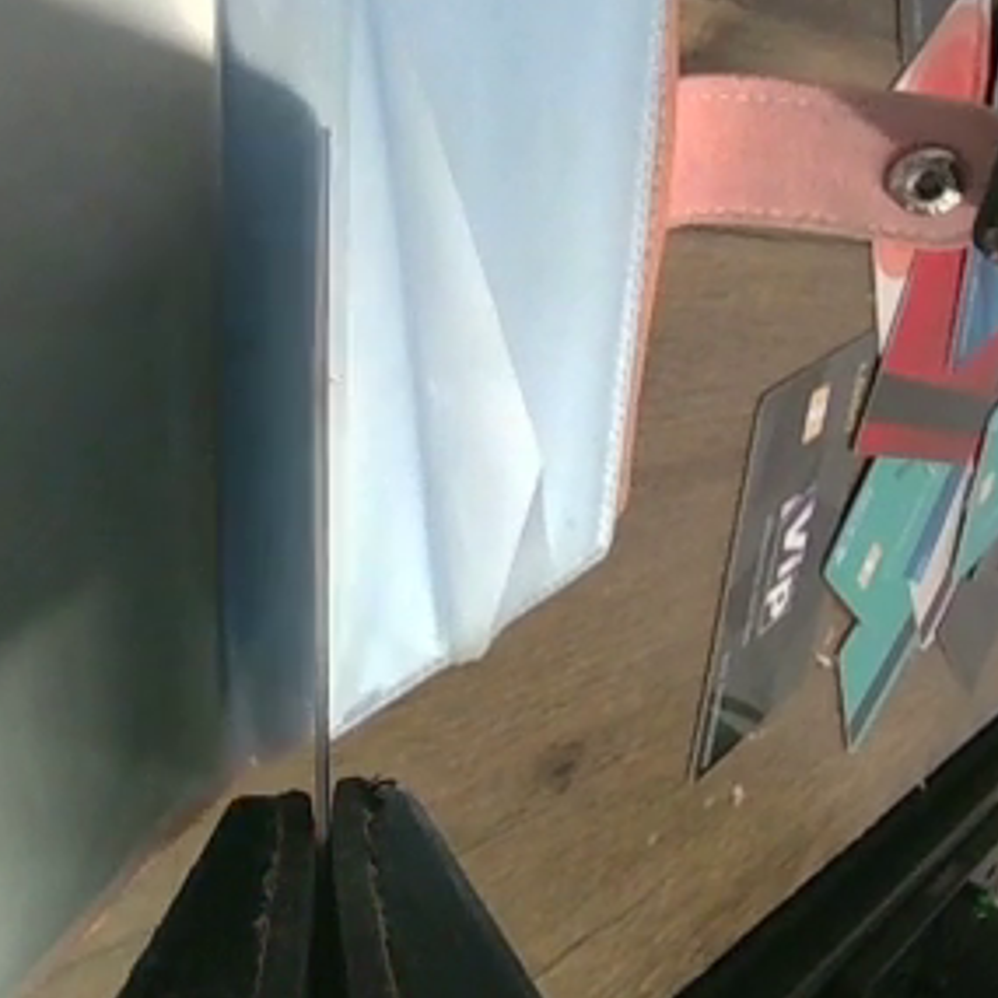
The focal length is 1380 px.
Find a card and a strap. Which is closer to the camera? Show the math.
Card: pixel (803, 467), depth ≈ 27.0 cm
Strap: pixel (772, 152), depth ≈ 18.7 cm
Depths: 18.7 < 27.0
Answer: strap
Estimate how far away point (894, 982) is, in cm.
44.7
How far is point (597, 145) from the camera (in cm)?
15.2
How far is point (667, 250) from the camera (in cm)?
19.9
